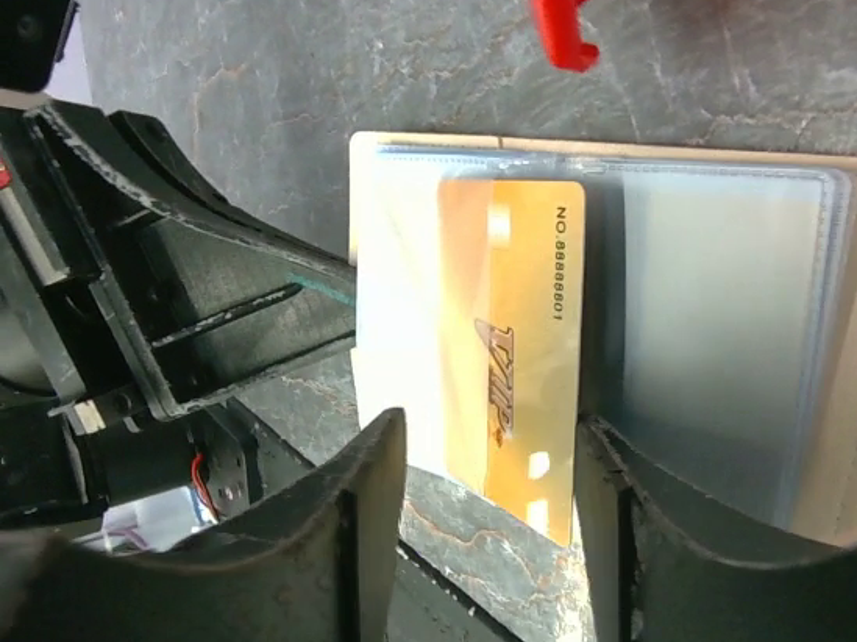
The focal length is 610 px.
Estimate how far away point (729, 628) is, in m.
0.054
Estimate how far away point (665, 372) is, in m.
0.139
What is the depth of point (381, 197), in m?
0.180
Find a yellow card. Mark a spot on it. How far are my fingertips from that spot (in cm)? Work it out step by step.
Where the fingertips would meet: at (488, 426), depth ≈ 14.9 cm
Yellow card: at (511, 233), depth ≈ 14.4 cm
Forward = object depth − fingertip depth = 14.4 − 14.9 = -0.5 cm
Right of the fingertips ≈ 0.5 cm
Down from the fingertips ≈ -4.6 cm
Distance = √(forward² + right² + down²) = √((-0.5)² + 0.5² + (-4.6)²) = 4.7 cm
